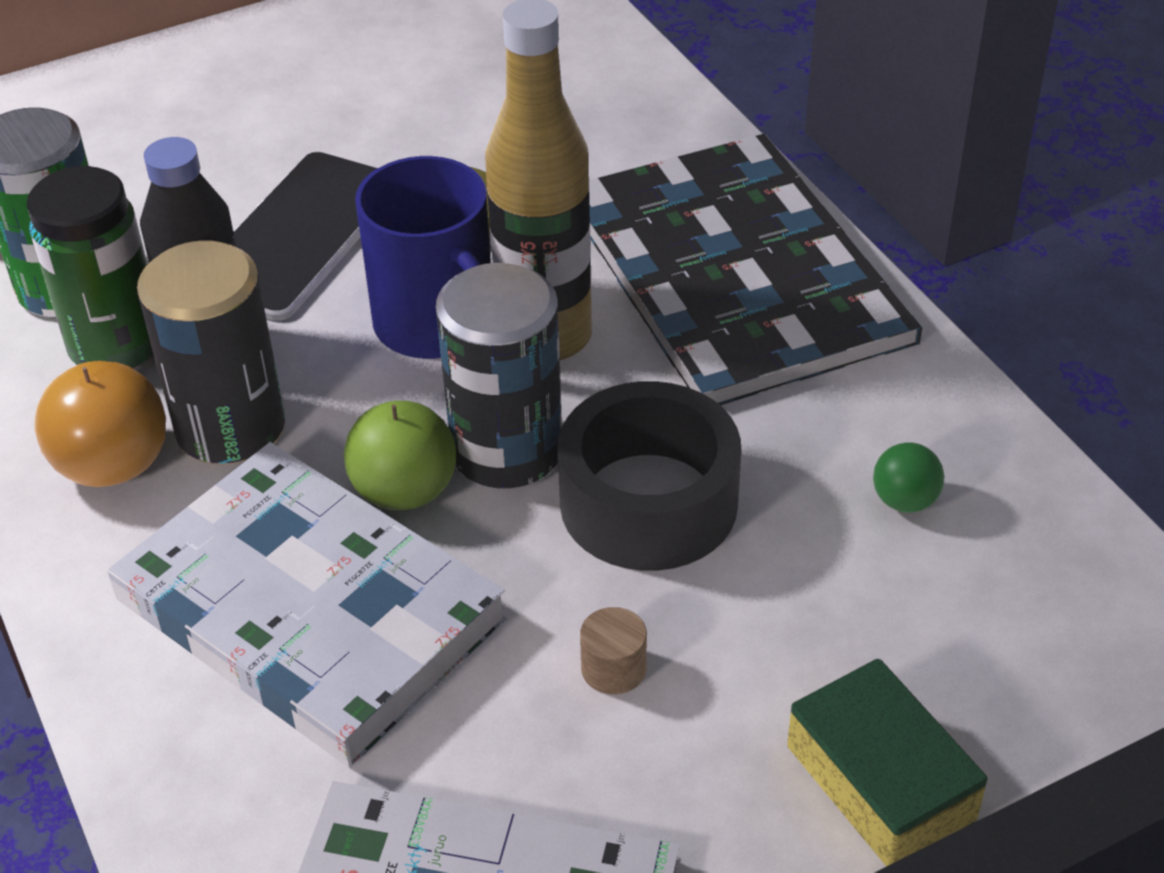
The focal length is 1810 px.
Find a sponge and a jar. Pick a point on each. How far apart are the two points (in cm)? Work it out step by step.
Sponge: pixel (886, 761), depth ≈ 86.7 cm
Jar: pixel (91, 264), depth ≈ 105.3 cm
Gap across the image ≈ 50.3 cm
Depth gap = 105.3 − 86.7 = 18.6 cm
Straight-line distance = √(gap across the image² + depth gap²) = √(50.3² + 18.6²) = 53.6 cm
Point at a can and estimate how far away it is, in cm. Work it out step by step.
Location: (501, 373)
Edges: (495, 263), (505, 488)
Span in pixels = √((505 − 495)² + (488 − 263)²) = 225 px
Physical span ≈ 13.2 cm
Distance = focal length × physical span ÷ span in pixels = 1810 × 13.2 ÷ 225 = 106.2 cm
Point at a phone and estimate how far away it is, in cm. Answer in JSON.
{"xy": [303, 229], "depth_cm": 120.4}
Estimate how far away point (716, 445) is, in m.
1.01
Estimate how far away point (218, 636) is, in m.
0.94
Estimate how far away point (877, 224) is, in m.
2.29
